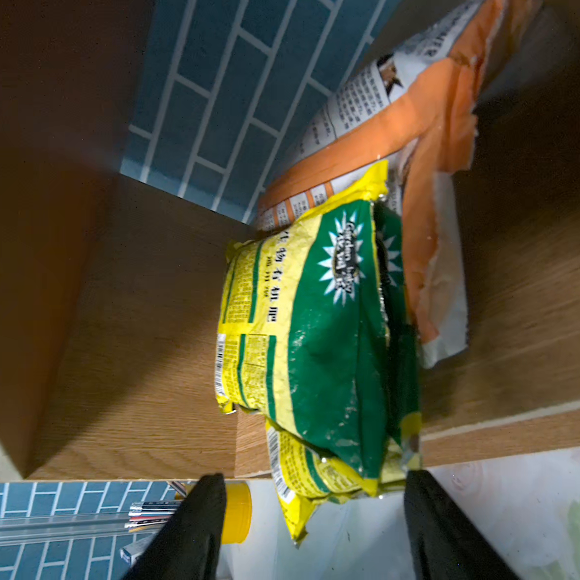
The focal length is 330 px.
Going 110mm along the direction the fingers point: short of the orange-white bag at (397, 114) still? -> no
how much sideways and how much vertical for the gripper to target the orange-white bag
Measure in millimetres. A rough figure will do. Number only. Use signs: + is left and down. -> -35, -89
